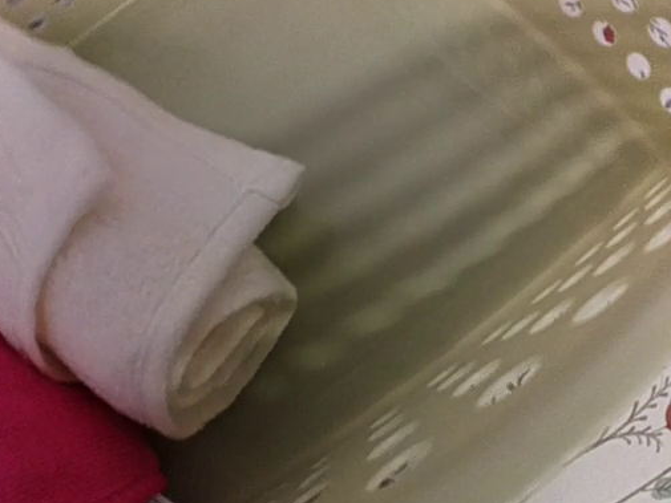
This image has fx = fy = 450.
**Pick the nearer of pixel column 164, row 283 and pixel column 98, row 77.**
Pixel column 164, row 283.

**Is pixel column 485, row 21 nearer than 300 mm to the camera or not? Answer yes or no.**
Yes.

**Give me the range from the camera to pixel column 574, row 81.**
132 mm.

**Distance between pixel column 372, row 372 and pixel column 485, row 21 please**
124 mm.

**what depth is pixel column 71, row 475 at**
70 mm.

